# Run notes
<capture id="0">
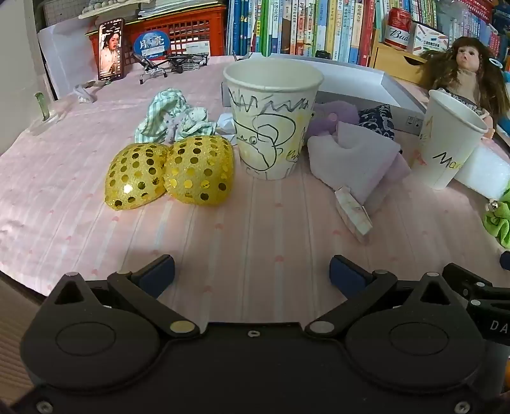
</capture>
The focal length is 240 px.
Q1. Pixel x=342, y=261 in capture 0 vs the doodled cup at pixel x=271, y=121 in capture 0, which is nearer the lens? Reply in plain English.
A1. When pixel x=342, y=261 in capture 0 and the doodled cup at pixel x=271, y=121 in capture 0 are compared by distance to the camera, the closer is pixel x=342, y=261 in capture 0.

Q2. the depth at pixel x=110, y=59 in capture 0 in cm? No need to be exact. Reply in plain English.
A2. The range from the camera to pixel x=110, y=59 in capture 0 is 42 cm.

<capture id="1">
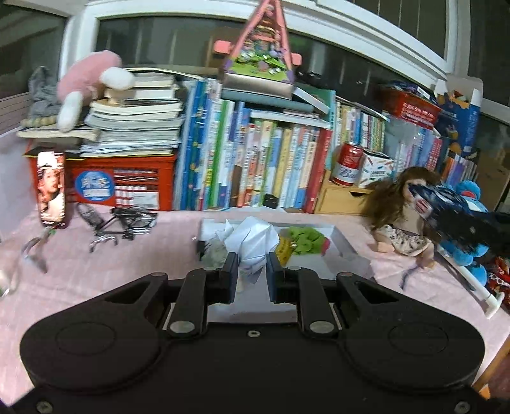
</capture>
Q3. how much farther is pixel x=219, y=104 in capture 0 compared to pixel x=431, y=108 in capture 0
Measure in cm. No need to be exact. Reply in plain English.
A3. Seen from the camera, pixel x=219, y=104 in capture 0 lies further off than pixel x=431, y=108 in capture 0 by about 13 cm.

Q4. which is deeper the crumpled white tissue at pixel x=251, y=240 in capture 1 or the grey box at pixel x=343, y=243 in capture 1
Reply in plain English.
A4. Of the two, the crumpled white tissue at pixel x=251, y=240 in capture 1 and the grey box at pixel x=343, y=243 in capture 1, the farther is the grey box.

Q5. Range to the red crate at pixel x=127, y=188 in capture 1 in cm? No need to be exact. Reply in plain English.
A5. The range from the camera to the red crate at pixel x=127, y=188 in capture 1 is 47 cm.

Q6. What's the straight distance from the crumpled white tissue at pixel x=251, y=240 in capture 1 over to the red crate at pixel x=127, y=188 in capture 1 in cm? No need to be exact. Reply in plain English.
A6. Between the crumpled white tissue at pixel x=251, y=240 in capture 1 and the red crate at pixel x=127, y=188 in capture 1, the distance is 41 cm.

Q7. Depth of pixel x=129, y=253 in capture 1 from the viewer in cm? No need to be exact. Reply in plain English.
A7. From the lens, pixel x=129, y=253 in capture 1 is about 37 cm away.

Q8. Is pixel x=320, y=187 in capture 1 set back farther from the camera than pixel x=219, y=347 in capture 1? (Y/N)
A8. Y

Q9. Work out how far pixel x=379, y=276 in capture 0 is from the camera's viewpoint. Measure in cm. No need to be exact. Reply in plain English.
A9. The z-distance from the camera to pixel x=379, y=276 in capture 0 is 8 cm.

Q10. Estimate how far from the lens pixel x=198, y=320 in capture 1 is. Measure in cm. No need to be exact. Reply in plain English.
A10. The photo places pixel x=198, y=320 in capture 1 at a depth of 6 cm.

